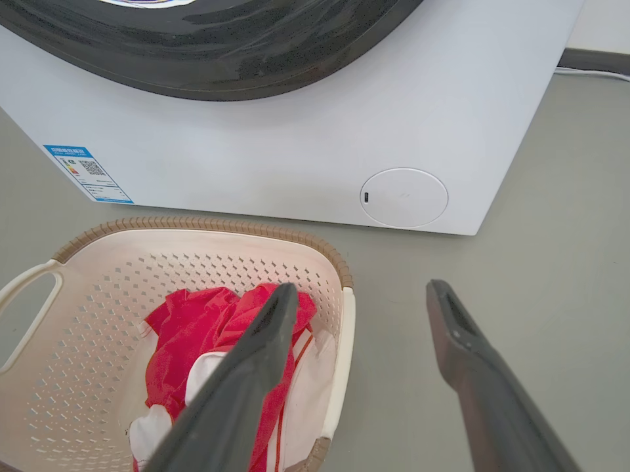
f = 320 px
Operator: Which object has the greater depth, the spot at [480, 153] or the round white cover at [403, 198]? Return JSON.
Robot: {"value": "round white cover at [403, 198]"}
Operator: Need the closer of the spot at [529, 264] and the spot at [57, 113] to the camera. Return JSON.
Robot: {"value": "spot at [57, 113]"}
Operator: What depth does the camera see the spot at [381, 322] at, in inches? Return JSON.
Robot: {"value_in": 16.8}
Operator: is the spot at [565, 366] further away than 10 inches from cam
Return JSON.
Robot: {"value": true}
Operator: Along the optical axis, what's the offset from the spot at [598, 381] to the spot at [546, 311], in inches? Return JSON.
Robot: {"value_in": 2.3}
